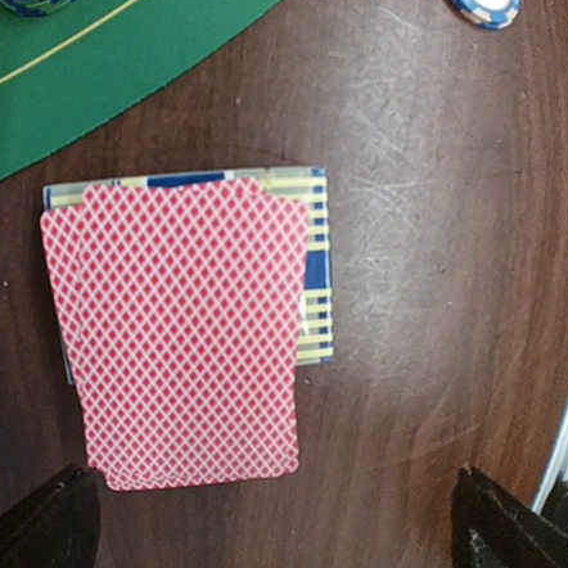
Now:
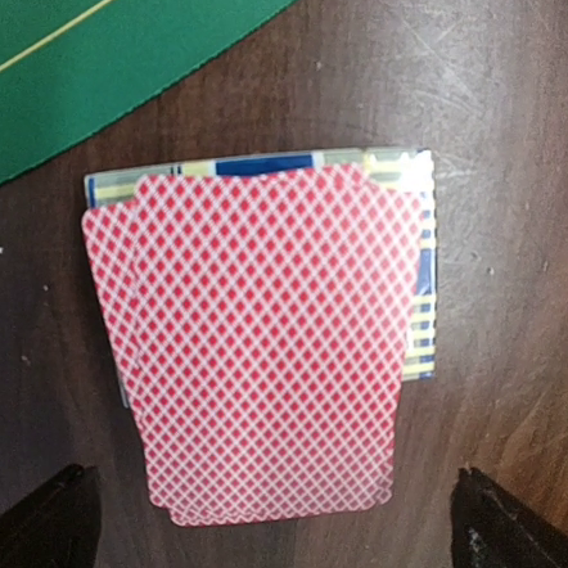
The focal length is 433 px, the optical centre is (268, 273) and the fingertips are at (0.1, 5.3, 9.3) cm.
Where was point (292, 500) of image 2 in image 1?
[210, 465]
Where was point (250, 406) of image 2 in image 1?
[170, 375]
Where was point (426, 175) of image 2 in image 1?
[320, 189]
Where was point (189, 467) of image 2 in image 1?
[121, 431]
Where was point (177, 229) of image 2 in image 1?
[114, 227]
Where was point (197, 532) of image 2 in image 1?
[130, 497]
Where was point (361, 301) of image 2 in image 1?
[258, 287]
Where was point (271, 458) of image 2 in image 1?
[190, 423]
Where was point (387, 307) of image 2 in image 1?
[280, 293]
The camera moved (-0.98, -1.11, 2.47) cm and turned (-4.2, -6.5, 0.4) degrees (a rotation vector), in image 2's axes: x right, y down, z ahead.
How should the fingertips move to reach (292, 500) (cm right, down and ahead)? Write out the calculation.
Match in image 1: (210, 465)
Lens distortion: too large to triangulate
Depth ≈ 10.8 cm
Right of the camera ≈ 0.7 cm
Down from the camera ≈ 6.2 cm
Offset = (right, down, depth) − fingertips = (0.7, 6.2, 10.8) − (0.1, 5.3, 9.3) = (0.6, 0.9, 1.5) cm
If I closed now, would that point be between the fingertips? maybe
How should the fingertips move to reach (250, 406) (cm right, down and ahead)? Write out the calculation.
Match in image 1: (170, 375)
Lens distortion: small
Without the rotation = (170, 375) rotated by (4.2, 6.5, -0.4) degrees = (222, 341)
Parallax in y = 341 − 406 = -65 px
Pixels from centre = 341 − 273 = 68 px
Depth = (focal length × move down − pixels from centre × move ahead) ÷ parallax = (433 × (-1.11) − 68 × 2.47) ÷ (-65) = (-480.63 − 167.96) ÷ (-65) = -648.59 ÷ (-65) = 10.0 cm
Right of the camera = (x − centre x) × depth ÷ focal length = (250 − 268) × 10.0 ÷ 433 = -0.4 cm
Down from the camera = (y − centre y) × depth ÷ focal length = (406 − 273) × 10.0 ÷ 433 = 3.1 cm
Offset = (right, down, depth) − fingertips = (-0.4, 3.1, 10.0) − (0.1, 5.3, 9.3) = (-0.5, -2.2, 0.7) cm
If I closed now, would that point be between the fingertips? maybe
